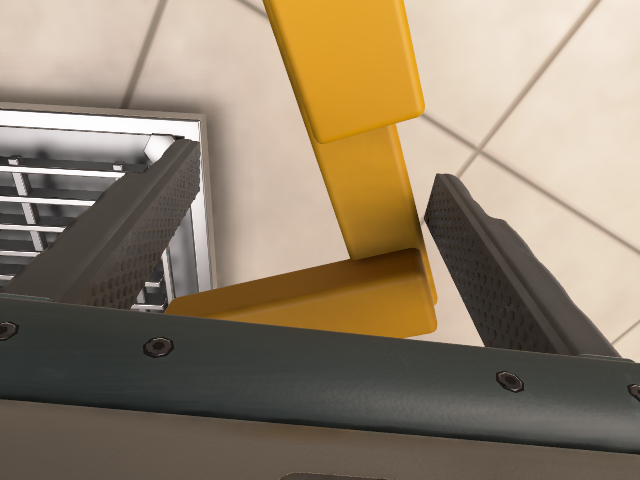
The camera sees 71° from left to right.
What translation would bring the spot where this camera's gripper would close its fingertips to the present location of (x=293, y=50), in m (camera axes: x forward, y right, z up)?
(-0.081, -0.006, 0.026)

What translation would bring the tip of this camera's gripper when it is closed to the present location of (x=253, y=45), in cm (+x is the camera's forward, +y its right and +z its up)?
(19.1, -5.8, 14.6)

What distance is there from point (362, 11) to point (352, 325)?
12.7cm

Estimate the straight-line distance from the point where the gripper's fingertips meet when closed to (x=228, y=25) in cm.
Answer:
25.6

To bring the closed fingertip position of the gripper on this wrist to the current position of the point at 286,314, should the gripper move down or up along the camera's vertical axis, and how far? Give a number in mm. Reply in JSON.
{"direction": "down", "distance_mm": 60}

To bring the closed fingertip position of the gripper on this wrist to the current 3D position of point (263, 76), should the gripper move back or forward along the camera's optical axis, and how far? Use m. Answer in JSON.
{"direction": "forward", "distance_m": 0.205}

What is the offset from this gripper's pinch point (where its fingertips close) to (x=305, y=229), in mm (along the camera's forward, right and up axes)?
(285, -15, -15)

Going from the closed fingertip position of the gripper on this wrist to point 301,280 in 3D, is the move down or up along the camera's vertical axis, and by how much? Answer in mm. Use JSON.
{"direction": "down", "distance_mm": 46}

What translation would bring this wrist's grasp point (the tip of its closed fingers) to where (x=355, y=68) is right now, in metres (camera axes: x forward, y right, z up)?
(-0.080, 0.011, 0.022)

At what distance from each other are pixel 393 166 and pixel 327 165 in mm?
27

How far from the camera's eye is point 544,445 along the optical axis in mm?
68

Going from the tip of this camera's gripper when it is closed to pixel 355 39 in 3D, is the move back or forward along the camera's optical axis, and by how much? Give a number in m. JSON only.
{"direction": "back", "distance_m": 0.084}

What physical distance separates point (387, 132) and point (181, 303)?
5.12 inches

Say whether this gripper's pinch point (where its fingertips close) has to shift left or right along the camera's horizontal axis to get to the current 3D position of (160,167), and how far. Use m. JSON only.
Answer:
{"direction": "left", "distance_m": 0.057}

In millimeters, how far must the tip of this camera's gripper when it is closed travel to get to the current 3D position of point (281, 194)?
268

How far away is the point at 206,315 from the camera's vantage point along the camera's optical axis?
20.7 centimetres

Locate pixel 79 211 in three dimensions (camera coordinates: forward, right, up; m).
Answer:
(0.469, -0.253, 0.030)

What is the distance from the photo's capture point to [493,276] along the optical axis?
13.8cm

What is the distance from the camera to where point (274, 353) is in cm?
7.4

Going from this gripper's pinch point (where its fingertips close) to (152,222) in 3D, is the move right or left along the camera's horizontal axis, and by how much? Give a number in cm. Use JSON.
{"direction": "left", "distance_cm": 5.1}
